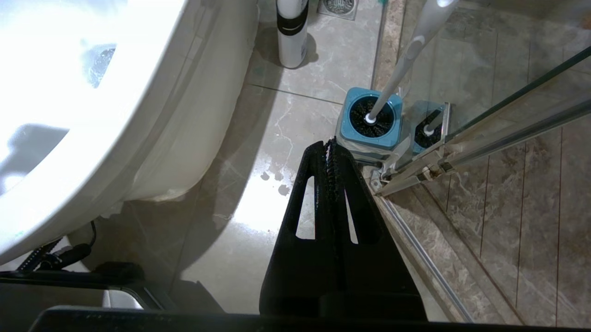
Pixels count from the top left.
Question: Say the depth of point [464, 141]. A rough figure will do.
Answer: 12 inches.

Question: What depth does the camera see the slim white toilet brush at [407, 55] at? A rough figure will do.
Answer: 14 inches.

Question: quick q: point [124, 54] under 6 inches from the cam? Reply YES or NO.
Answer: NO.

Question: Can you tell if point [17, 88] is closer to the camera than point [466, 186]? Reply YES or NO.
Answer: YES.

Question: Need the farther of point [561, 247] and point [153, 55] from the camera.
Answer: Point [561, 247].

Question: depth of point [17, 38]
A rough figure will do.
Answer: 17 inches.

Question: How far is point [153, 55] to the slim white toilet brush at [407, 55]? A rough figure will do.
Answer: 11 inches.

